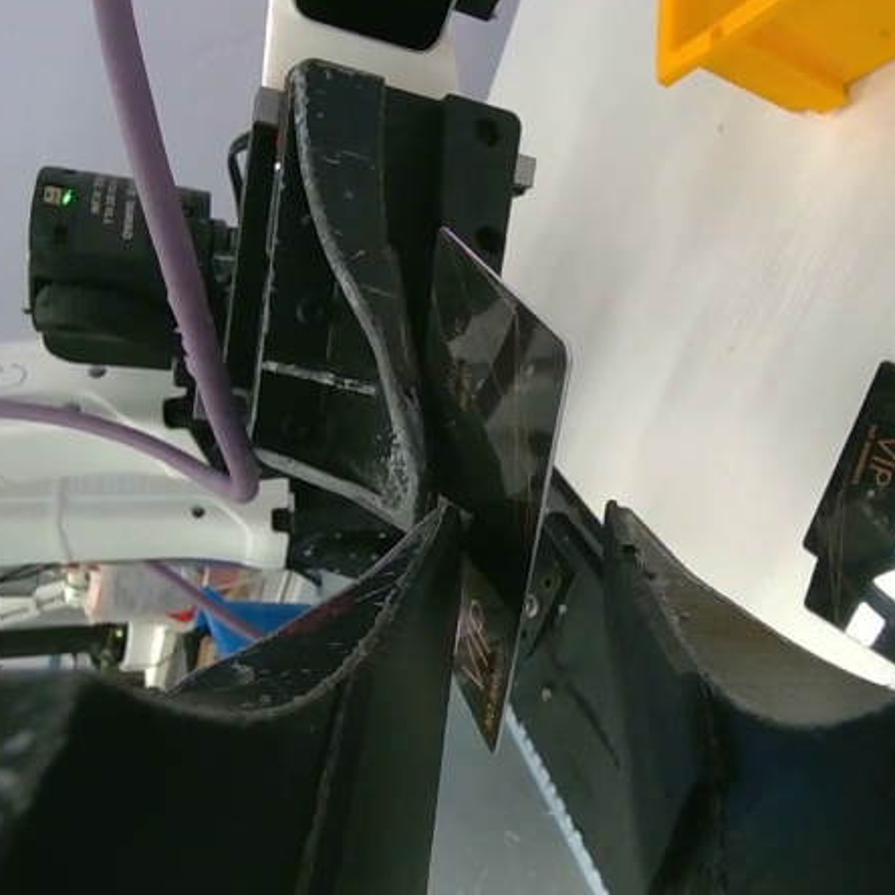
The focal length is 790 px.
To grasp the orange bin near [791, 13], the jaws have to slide right.
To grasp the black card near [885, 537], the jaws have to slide right.
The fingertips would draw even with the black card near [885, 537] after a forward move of 0.077 m.
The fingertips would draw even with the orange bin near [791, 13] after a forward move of 0.219 m.
